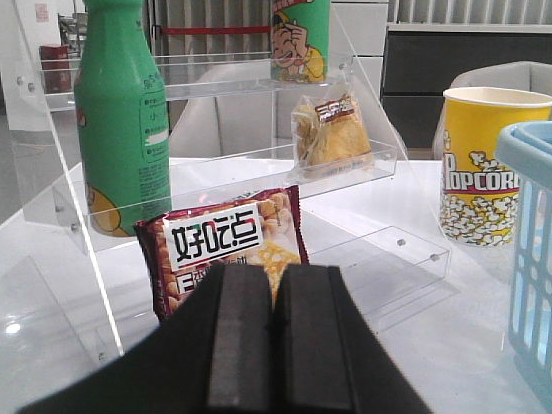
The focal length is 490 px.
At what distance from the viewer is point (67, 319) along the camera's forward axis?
1.477 feet

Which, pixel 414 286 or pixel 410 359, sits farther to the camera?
pixel 414 286

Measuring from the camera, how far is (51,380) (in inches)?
14.88

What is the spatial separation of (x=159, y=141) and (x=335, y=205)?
0.391m

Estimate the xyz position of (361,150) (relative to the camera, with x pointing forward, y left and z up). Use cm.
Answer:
(51.7, -9.0, 6.0)

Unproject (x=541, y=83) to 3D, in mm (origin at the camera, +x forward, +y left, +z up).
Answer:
(1108, -600, 280)

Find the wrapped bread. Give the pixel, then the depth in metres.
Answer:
[333, 135], 0.488 metres

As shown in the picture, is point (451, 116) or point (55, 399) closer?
point (55, 399)

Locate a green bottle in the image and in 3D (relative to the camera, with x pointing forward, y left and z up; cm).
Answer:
(120, 109), at (34.4, 10.9, 6.9)

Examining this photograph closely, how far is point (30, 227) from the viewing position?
627mm

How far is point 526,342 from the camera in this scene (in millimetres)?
381

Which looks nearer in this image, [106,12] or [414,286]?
[106,12]

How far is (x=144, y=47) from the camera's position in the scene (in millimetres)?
353

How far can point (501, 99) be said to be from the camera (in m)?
0.585

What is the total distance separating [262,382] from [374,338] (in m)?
0.023

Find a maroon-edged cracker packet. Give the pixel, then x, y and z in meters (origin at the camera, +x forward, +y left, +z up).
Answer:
(224, 246), at (0.370, 0.039, -0.030)

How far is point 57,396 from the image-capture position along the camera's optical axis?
6.6 centimetres

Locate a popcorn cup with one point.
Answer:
(489, 165)

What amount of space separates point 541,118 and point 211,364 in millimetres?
545

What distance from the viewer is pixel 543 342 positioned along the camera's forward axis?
0.356 m
